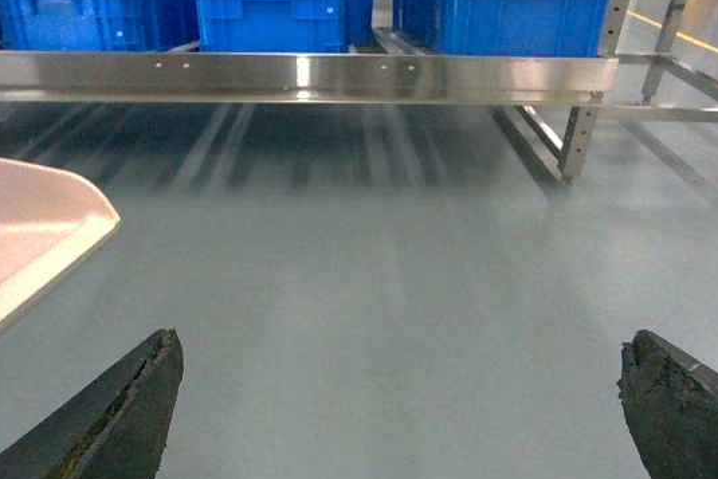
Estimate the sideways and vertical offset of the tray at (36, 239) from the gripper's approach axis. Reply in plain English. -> In the tool frame, pointing the fingers straight at the tray at (36, 239) calls for a shift of 18.9 centimetres left and 8.5 centimetres down.
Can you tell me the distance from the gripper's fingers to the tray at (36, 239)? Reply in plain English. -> Measured from the fingertips, the tray at (36, 239) is 27.3 centimetres away.
